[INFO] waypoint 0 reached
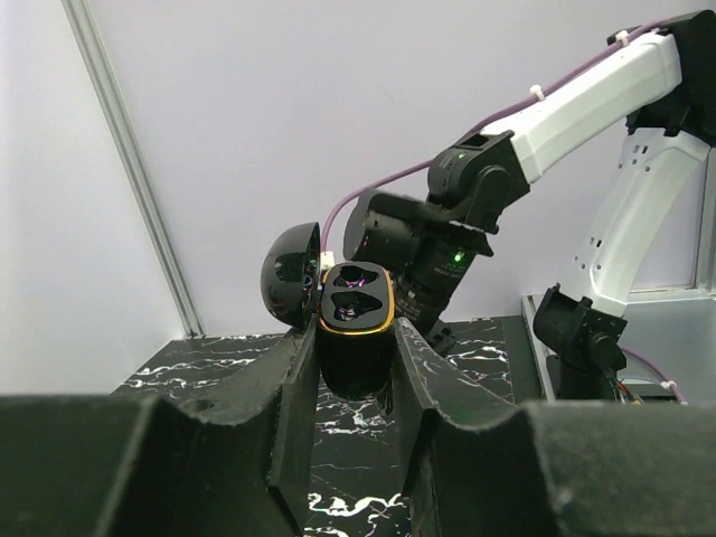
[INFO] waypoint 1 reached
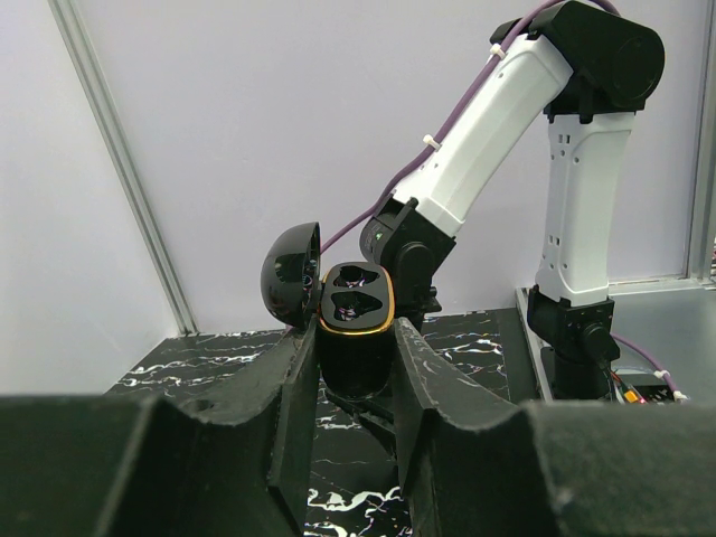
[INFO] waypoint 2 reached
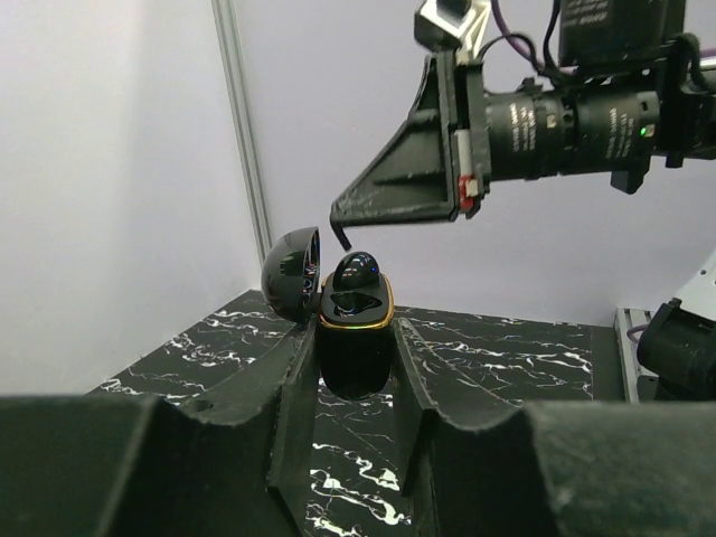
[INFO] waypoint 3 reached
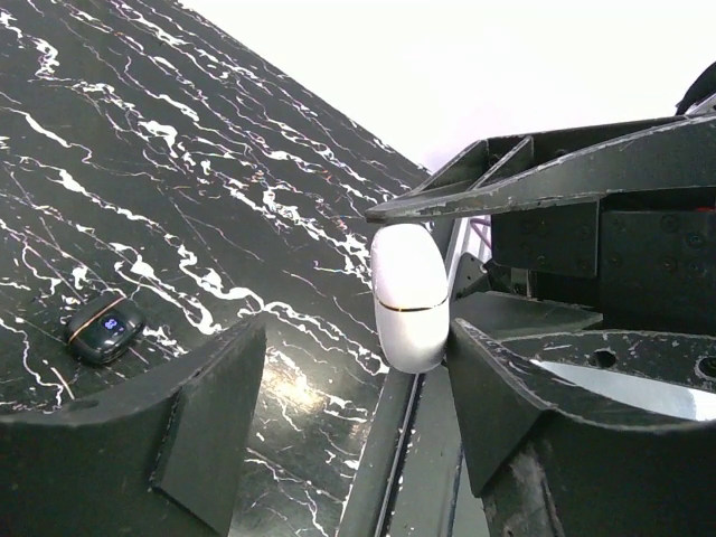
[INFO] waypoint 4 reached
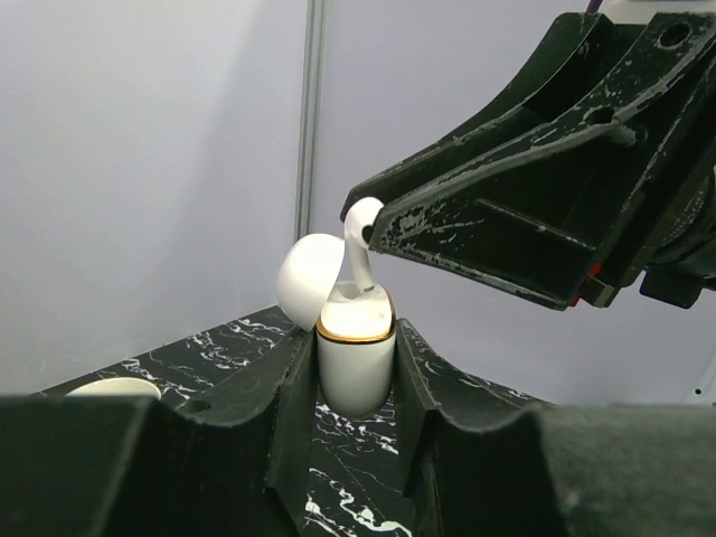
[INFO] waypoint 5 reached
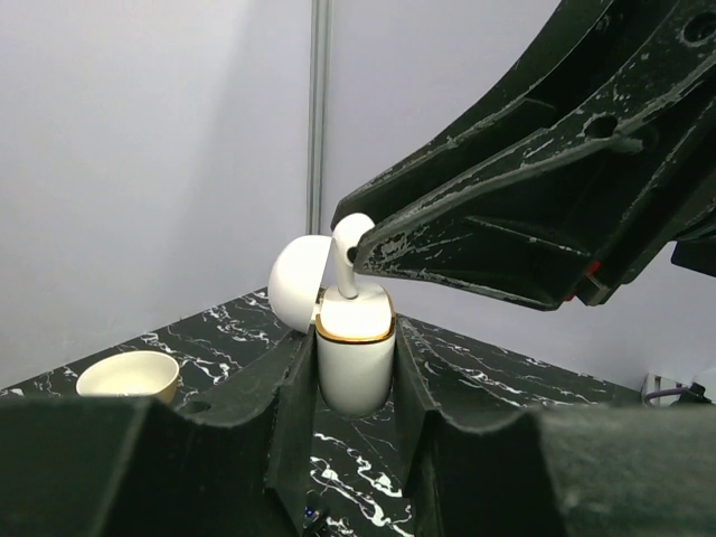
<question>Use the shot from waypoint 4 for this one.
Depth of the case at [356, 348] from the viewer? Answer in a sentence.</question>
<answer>The estimated depth of the case at [356, 348] from the camera is 4.5 inches.</answer>
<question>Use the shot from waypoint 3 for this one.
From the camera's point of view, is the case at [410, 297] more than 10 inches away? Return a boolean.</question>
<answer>false</answer>
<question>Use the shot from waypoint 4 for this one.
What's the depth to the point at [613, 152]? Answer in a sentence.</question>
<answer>The distance between the lens and the point at [613, 152] is 5.8 inches.</answer>
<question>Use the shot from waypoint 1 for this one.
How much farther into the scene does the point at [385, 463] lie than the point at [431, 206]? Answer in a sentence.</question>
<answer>From the camera, the point at [385, 463] is more distant than the point at [431, 206] by 5.2 inches.</answer>
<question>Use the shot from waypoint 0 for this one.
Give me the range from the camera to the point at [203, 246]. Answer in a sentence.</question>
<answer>Along the camera's viewing axis, the point at [203, 246] is 37.0 inches out.</answer>
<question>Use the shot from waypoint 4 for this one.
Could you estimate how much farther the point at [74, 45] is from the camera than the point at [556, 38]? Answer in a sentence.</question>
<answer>The point at [74, 45] is more remote from the camera than the point at [556, 38] by 15.9 inches.</answer>
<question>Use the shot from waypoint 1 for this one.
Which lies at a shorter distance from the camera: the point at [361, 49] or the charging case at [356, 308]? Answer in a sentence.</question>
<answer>The nearer to the camera, of the point at [361, 49] and the charging case at [356, 308], is the charging case at [356, 308].</answer>
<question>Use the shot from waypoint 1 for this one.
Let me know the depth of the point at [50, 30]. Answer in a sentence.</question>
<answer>The range from the camera to the point at [50, 30] is 29.7 inches.</answer>
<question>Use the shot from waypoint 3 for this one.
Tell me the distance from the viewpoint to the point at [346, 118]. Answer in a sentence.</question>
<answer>The point at [346, 118] has a depth from the camera of 27.2 inches.</answer>
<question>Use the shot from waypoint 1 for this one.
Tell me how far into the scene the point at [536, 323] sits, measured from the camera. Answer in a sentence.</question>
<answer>The point at [536, 323] appears at a camera distance of 20.1 inches.</answer>
